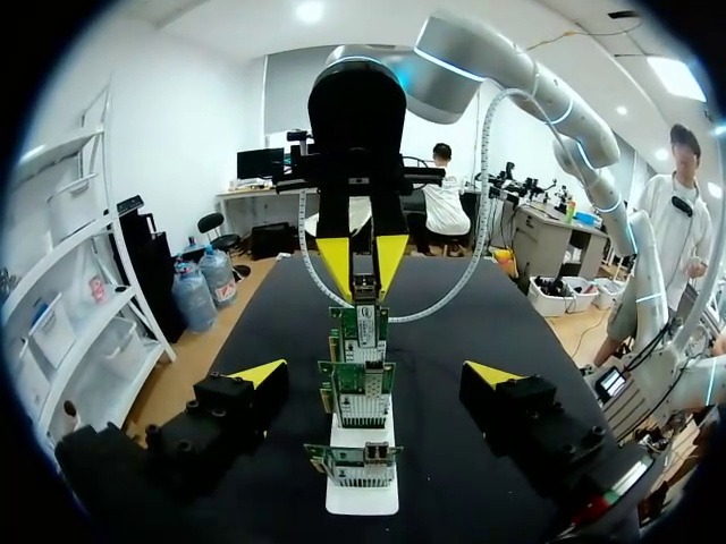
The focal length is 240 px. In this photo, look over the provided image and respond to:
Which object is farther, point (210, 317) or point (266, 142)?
point (266, 142)

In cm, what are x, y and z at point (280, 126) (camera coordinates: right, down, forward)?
(-119.6, -193.7, 244.8)

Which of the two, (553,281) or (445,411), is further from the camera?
(553,281)

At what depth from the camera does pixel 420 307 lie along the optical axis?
19.82 inches

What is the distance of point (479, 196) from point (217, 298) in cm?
269.2

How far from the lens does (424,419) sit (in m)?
0.280

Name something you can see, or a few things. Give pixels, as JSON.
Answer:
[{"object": "module", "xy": [364, 275]}]

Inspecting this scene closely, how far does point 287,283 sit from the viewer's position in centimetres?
57.2

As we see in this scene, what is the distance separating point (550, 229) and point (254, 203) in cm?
336.1

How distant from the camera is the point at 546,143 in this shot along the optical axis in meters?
2.283

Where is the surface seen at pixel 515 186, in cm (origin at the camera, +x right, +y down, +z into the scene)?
(127.6, -82.0, 176.9)

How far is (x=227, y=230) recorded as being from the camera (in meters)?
2.430

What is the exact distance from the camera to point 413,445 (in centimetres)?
24.6

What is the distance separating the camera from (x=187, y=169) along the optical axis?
1.542m

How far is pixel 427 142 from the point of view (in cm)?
252.1

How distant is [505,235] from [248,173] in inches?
114.71

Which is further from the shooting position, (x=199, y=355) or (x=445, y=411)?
(x=199, y=355)

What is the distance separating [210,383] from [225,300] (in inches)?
74.31
